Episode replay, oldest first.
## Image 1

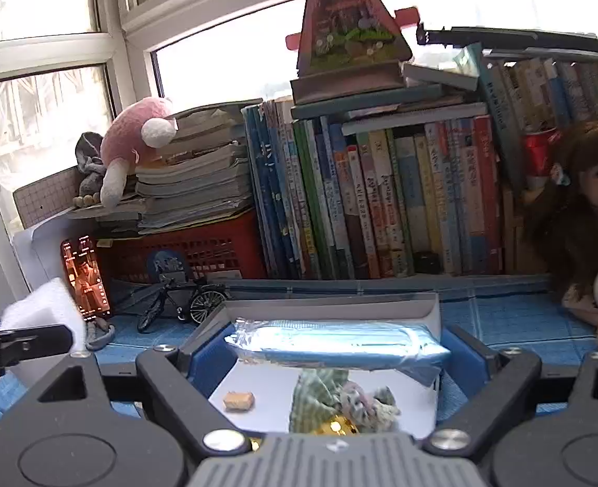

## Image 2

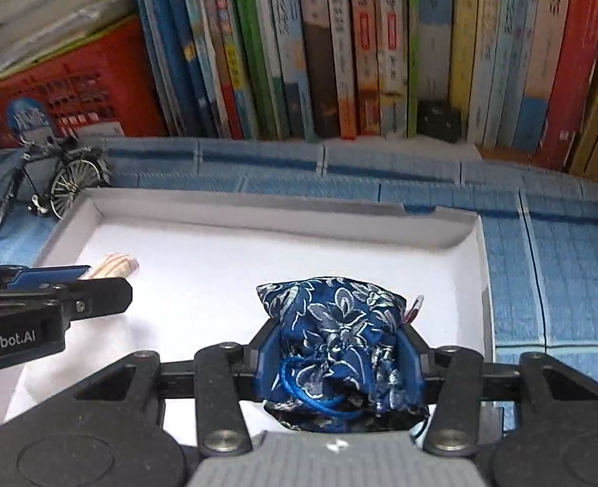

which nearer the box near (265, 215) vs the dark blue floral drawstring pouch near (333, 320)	dark blue floral drawstring pouch
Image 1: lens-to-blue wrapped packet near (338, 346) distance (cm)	12.3
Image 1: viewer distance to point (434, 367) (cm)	11.8
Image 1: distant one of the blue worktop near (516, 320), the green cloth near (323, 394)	blue worktop
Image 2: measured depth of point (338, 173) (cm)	29.4
